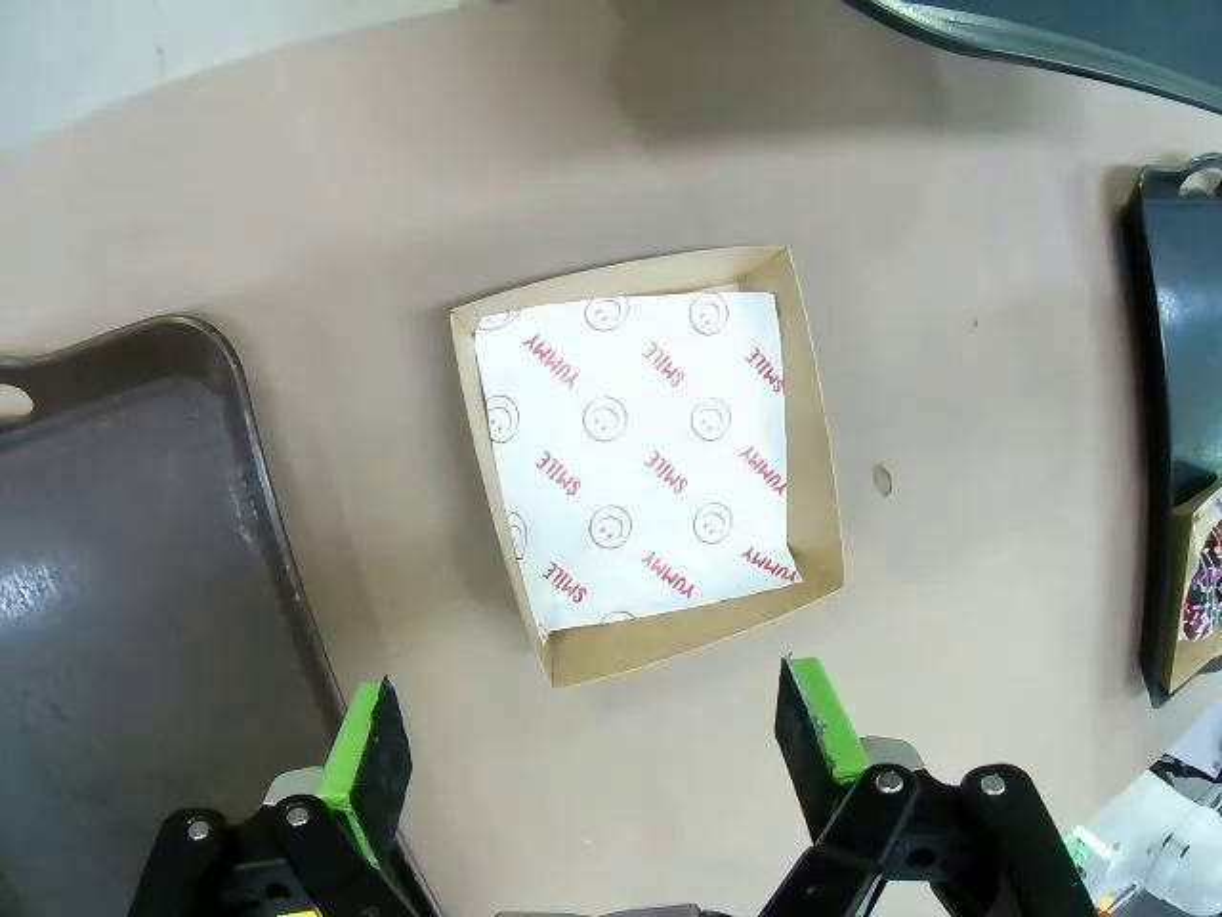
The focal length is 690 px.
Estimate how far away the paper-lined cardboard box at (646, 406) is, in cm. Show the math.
True span ~ 15.0 cm
Endpoints: (611, 264), (706, 642)
Apparent span = sqrt((706 - 611)**2 + (642 - 264)**2) = 390 px
Depth = focal length * true span / apparent span = 690 * 15.0 / 390 = 26.5 cm
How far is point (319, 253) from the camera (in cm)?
23.7
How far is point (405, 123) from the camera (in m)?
0.24
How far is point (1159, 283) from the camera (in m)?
0.35
